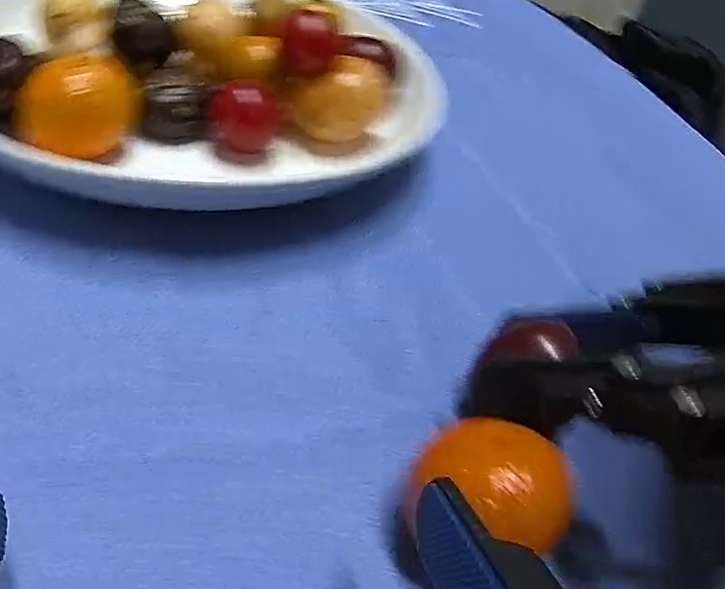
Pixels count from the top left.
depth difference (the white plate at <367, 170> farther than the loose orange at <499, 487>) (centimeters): 8.3
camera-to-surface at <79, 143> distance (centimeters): 21.3
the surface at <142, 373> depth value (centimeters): 17.7
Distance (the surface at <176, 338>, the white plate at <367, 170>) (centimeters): 9.6
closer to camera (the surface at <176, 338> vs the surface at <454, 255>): surface at <176, 338>
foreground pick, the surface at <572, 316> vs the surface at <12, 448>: surface at <12, 448>
